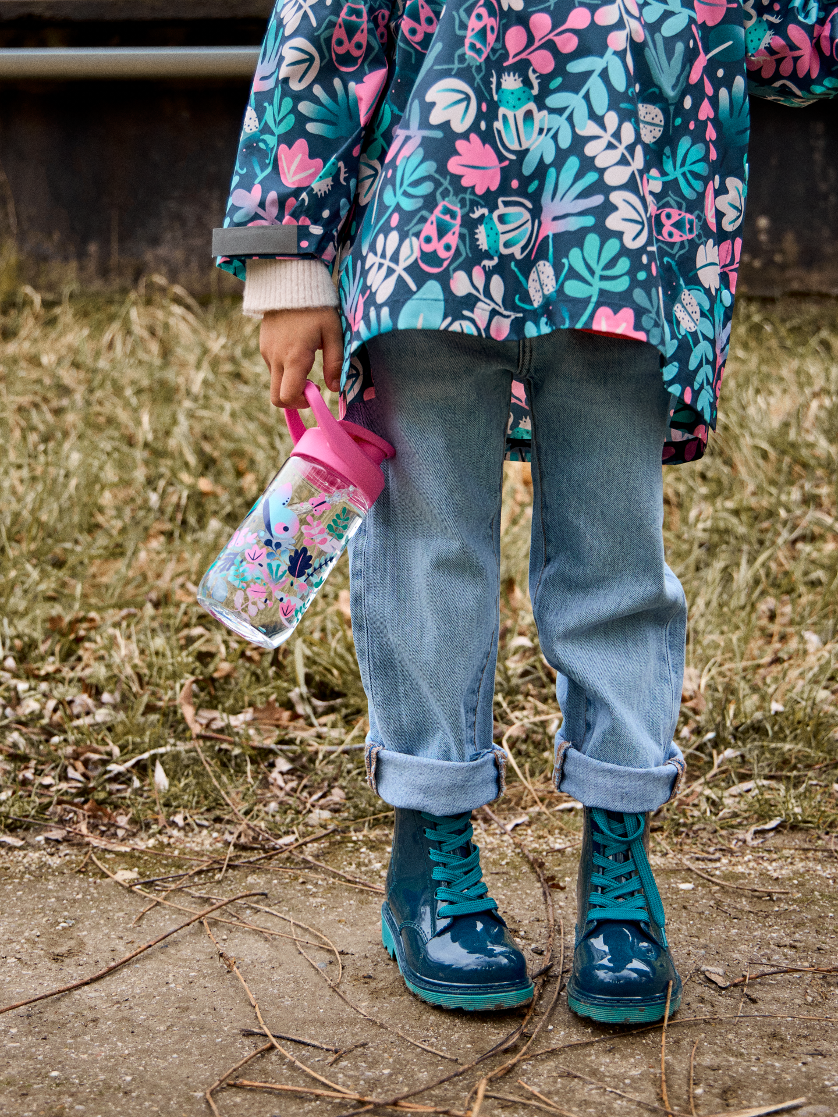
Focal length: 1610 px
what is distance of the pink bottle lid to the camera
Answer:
About 1.19m
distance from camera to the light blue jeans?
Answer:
About 1.23m
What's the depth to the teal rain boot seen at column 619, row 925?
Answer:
About 1.22m
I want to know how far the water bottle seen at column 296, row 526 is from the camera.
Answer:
About 1.22m
